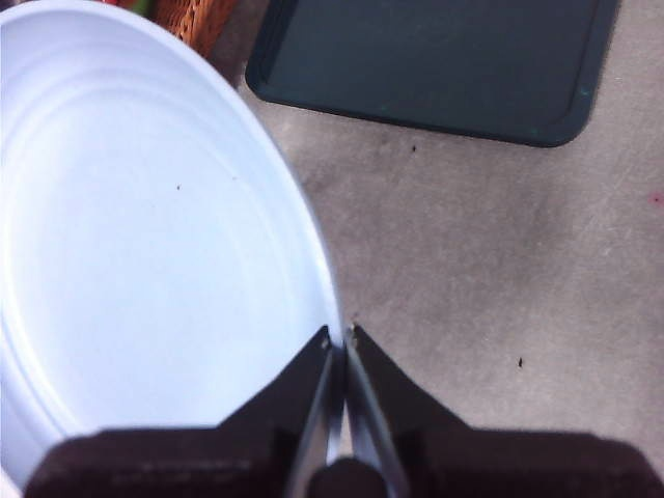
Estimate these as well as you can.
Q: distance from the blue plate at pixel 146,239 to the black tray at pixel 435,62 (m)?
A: 0.273 metres
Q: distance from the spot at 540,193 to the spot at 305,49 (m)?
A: 0.224 metres
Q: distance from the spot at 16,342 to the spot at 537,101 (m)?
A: 0.336 metres
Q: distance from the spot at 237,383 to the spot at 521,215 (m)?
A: 0.232 metres
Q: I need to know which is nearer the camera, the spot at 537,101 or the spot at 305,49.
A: the spot at 537,101
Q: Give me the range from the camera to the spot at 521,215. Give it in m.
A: 0.319 metres
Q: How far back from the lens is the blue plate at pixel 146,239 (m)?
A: 0.169 metres
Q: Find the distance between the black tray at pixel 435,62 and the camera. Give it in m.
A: 0.357 metres
